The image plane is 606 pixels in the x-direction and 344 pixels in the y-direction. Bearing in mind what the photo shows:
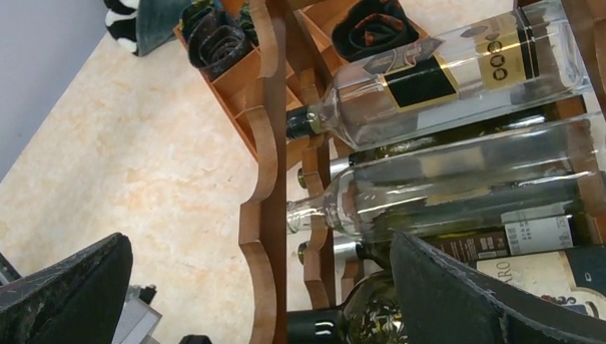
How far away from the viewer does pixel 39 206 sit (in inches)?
29.46

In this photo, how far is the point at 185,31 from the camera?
0.680 m

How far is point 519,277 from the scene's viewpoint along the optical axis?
259mm

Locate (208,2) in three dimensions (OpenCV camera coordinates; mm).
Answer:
(-154, -276, 701)

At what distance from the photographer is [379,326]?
0.292m

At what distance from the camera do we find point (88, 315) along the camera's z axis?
0.355 feet

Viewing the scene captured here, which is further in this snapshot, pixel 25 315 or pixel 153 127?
pixel 153 127

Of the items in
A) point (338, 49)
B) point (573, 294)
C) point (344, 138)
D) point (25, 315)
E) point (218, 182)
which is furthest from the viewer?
point (218, 182)

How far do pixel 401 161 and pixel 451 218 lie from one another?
6.9 centimetres

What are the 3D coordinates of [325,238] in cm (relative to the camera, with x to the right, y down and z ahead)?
(1.9, 5.7, 37.7)

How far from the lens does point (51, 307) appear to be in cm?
8.9

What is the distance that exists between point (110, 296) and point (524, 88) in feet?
1.044

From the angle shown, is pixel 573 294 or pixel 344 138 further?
pixel 344 138

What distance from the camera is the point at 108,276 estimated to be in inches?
4.80

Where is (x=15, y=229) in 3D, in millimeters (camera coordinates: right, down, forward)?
(-524, 104, 748)

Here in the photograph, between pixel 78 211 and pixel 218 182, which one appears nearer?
pixel 218 182

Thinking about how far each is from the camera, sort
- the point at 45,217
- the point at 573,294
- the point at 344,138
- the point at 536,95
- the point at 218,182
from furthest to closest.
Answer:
the point at 45,217, the point at 218,182, the point at 344,138, the point at 536,95, the point at 573,294

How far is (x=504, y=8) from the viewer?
56.8 cm

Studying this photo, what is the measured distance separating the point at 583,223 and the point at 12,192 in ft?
2.958

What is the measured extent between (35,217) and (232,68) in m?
0.456

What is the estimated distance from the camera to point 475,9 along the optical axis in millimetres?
584

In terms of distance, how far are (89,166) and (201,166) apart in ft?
0.804

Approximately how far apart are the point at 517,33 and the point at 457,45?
0.041m
